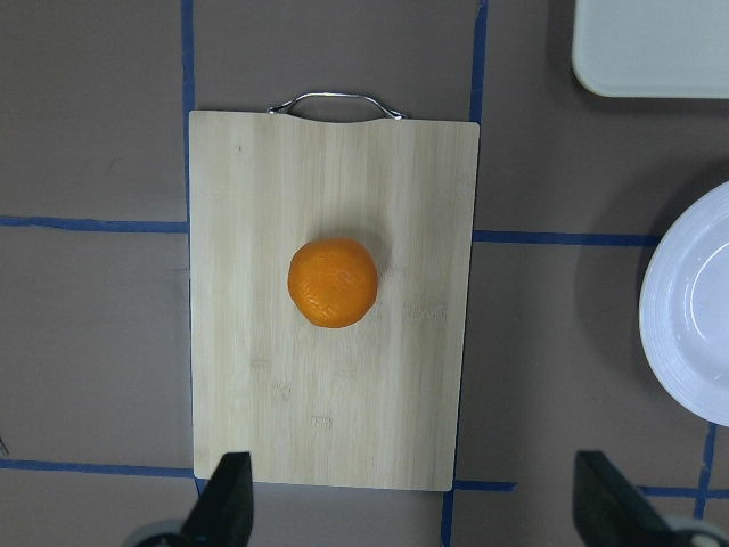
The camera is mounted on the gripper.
The camera sees the orange @ (330, 282) at a depth of 38.9 centimeters.
Between the spot at pixel (639, 523) and the spot at pixel (157, 137), the object deeper in the scene is the spot at pixel (157, 137).
For the spot at pixel (507, 81) versus the spot at pixel (14, 490), closer to the camera is the spot at pixel (507, 81).
The spot at pixel (60, 269) has a depth from the camera of 47.6 centimeters.
The z-distance from the camera to the spot at pixel (179, 259) is 47.1 centimeters.
